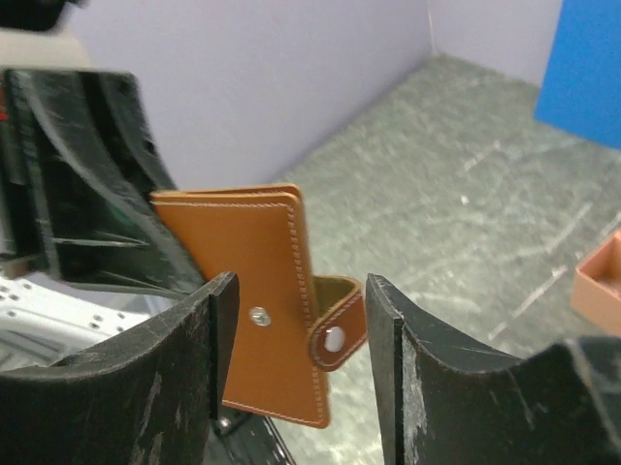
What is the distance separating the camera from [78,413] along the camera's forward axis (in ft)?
0.167

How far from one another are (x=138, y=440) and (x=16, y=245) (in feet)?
0.570

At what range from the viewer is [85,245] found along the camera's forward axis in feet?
0.661

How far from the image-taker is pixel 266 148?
2.730 ft

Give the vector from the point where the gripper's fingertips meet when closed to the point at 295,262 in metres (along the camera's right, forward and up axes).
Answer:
(-0.003, 0.013, 0.007)

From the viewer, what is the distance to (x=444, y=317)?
568mm

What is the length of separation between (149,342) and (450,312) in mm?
538

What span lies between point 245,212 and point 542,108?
0.690 metres

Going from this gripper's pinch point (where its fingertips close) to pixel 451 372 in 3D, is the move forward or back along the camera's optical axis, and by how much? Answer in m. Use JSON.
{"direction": "back", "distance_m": 0.096}

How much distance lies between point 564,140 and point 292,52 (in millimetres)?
482

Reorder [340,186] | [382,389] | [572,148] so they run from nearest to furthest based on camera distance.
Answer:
[382,389]
[572,148]
[340,186]

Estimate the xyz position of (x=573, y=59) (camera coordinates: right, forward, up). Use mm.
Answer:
(388, 605, 255)

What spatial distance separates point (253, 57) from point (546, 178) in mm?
515

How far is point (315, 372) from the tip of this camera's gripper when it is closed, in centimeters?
4.7

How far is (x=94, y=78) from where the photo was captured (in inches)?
7.80

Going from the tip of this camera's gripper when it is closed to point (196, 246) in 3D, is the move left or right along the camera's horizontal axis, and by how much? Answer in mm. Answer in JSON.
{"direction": "left", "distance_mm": 47}

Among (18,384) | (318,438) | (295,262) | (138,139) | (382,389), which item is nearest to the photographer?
(18,384)

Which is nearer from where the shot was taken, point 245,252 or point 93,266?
point 245,252

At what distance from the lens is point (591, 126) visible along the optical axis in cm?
63.0

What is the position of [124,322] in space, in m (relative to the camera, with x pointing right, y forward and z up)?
(-0.231, 0.527, -0.112)

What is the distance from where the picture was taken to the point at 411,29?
2.873 ft

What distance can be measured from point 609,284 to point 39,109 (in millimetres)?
576

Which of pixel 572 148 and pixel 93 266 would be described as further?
pixel 572 148

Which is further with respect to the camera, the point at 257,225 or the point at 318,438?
the point at 318,438

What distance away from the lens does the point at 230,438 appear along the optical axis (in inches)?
22.87

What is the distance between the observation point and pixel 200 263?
187mm

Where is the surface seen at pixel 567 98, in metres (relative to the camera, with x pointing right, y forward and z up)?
(0.399, 0.641, 0.209)
